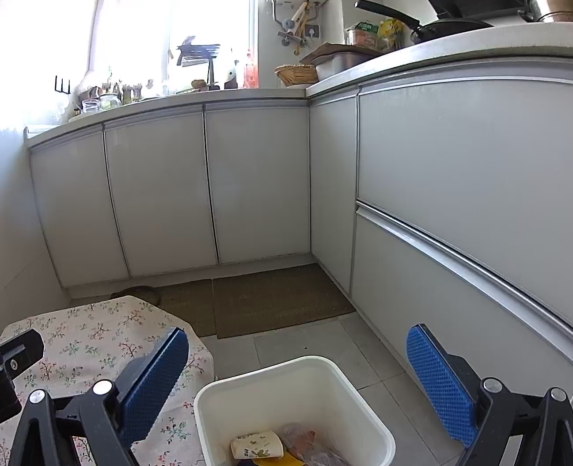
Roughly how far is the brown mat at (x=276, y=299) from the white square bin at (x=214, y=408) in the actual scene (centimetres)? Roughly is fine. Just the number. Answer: 67
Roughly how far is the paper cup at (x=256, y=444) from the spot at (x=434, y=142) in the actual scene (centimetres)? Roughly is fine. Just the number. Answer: 61
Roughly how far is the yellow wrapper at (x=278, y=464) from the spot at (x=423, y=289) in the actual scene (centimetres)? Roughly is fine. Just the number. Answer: 43
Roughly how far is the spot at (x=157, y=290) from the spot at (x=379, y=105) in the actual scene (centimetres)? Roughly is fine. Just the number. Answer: 108
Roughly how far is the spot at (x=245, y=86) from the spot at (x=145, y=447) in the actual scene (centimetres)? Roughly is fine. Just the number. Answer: 164
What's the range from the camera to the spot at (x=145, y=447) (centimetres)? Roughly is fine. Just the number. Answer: 23
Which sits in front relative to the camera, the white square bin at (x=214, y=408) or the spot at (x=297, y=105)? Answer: white square bin at (x=214, y=408)
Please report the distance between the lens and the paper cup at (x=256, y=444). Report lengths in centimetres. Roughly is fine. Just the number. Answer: 36
